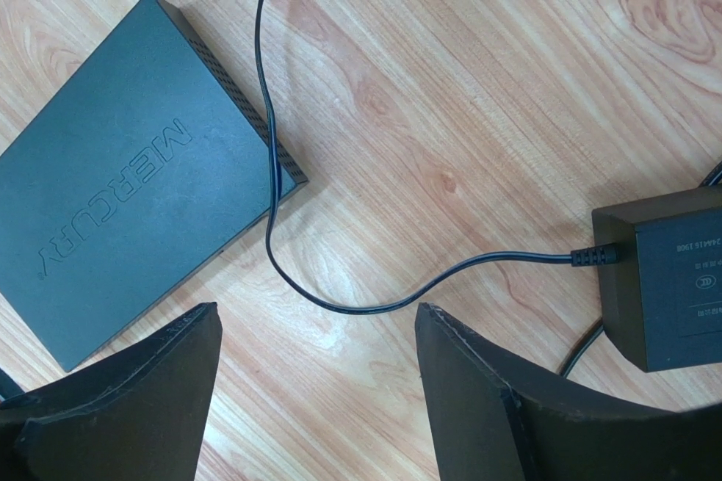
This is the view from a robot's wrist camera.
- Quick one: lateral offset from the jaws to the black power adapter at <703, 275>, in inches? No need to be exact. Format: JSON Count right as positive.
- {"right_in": 5}
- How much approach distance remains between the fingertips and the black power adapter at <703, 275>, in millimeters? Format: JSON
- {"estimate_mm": 17}
